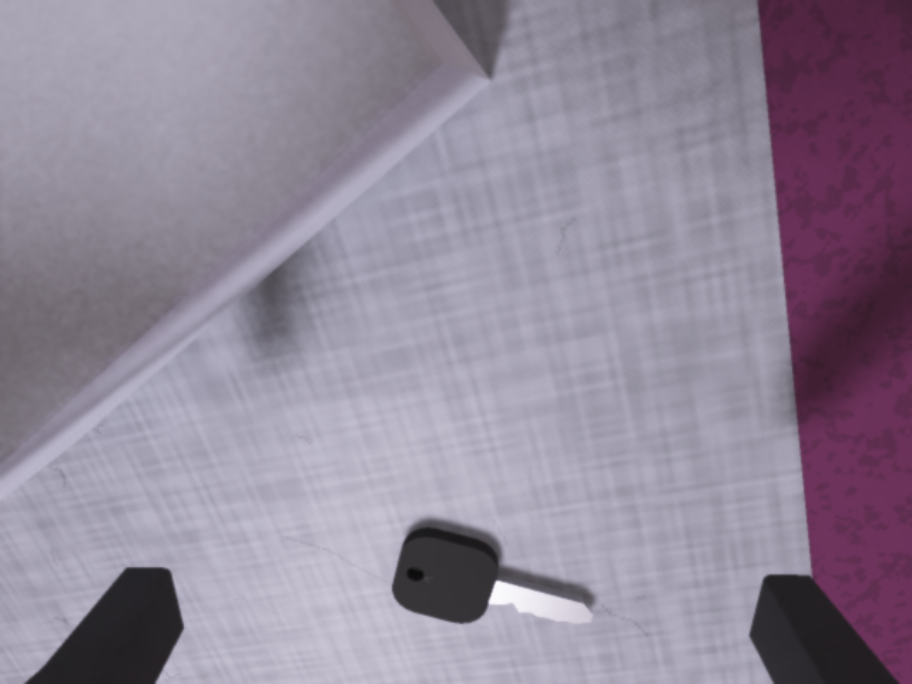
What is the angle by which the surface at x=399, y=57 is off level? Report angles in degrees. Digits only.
0
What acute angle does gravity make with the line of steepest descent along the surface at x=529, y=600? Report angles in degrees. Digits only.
90
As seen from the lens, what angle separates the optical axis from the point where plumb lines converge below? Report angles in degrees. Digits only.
22
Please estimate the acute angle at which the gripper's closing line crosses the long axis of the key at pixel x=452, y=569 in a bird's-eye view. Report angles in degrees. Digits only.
13
